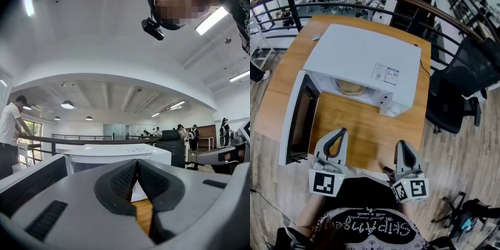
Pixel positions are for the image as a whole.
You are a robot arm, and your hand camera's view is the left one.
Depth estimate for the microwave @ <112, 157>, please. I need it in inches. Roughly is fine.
10
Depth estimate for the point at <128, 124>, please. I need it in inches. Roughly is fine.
207
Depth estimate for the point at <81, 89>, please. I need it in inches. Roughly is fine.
132
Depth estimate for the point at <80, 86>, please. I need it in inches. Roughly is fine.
123
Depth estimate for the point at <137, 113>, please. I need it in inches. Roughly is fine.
213
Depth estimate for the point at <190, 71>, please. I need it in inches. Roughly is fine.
69
